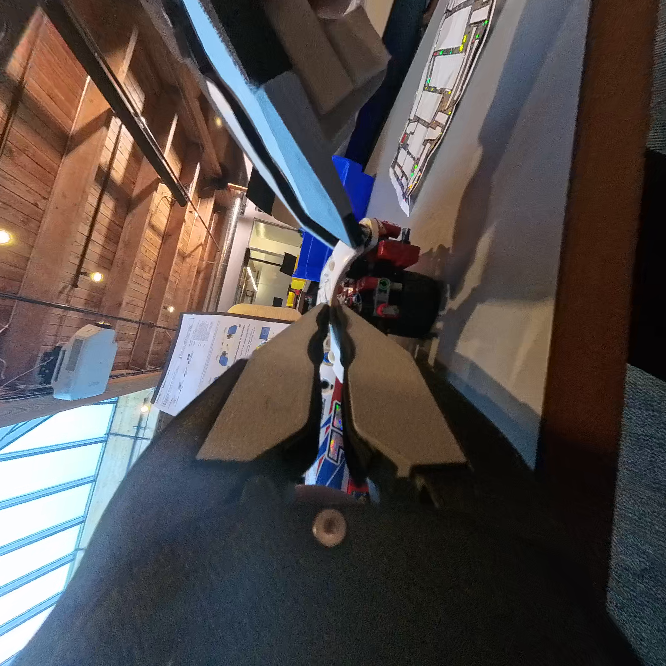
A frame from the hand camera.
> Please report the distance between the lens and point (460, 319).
0.5 feet.
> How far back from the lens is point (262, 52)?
0.3 feet.
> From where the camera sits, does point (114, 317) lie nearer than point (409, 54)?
No.
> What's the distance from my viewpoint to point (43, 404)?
8.9 feet.
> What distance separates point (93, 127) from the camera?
10.1 feet.
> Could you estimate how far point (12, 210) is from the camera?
8.6 feet.
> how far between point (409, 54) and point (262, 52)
1.6 feet.
